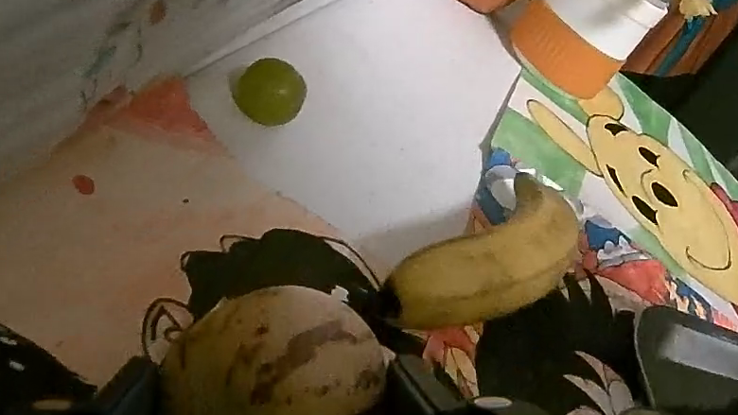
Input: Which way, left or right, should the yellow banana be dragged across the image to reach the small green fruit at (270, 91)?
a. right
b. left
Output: b
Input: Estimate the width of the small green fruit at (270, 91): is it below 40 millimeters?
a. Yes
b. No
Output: a
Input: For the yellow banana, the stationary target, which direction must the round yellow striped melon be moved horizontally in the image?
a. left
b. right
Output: b
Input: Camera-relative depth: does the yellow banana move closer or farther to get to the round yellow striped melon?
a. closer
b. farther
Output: a
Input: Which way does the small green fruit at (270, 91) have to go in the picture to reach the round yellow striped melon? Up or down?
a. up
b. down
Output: b
